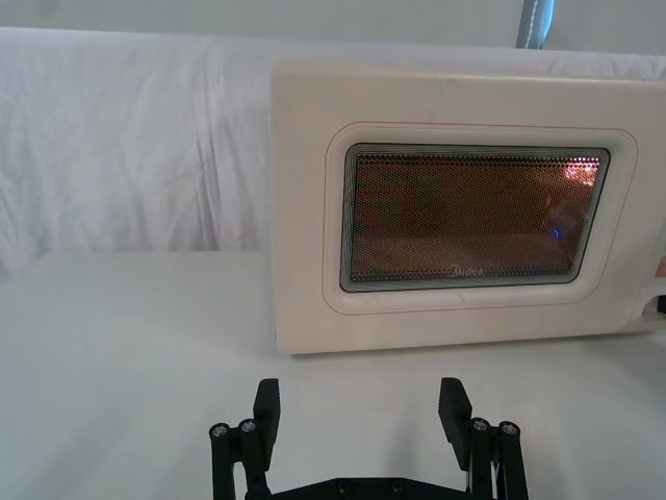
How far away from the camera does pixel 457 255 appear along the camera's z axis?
0.36 meters

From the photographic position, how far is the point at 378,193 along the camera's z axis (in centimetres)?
32.2

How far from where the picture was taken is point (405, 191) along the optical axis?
1.069 ft

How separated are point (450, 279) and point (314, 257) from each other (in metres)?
0.13

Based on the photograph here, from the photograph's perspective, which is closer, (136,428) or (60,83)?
(136,428)

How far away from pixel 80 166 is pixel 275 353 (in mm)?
459

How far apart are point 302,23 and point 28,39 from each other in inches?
18.43

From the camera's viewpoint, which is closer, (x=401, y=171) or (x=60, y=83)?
(x=401, y=171)

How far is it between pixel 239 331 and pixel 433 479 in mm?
234

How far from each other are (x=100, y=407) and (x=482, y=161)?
1.175ft

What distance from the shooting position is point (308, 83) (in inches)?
10.76

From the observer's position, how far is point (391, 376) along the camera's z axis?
36.1 centimetres

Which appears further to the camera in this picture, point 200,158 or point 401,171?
point 200,158

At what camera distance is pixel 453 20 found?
0.84m

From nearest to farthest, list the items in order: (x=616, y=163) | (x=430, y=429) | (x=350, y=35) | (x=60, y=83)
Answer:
(x=430, y=429) → (x=616, y=163) → (x=60, y=83) → (x=350, y=35)

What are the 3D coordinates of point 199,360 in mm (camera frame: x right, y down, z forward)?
(-126, 102, 378)

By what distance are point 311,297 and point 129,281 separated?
11.68 inches

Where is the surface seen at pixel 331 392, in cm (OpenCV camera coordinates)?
(-0.4, 11.8, 34.2)

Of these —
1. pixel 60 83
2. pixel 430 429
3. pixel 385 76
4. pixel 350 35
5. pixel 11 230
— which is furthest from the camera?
pixel 350 35

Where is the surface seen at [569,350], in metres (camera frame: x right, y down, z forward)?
(0.229, 0.098, 0.401)

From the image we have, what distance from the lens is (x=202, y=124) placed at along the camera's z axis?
2.032 feet

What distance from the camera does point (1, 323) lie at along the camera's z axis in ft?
1.38

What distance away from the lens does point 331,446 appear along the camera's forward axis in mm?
292
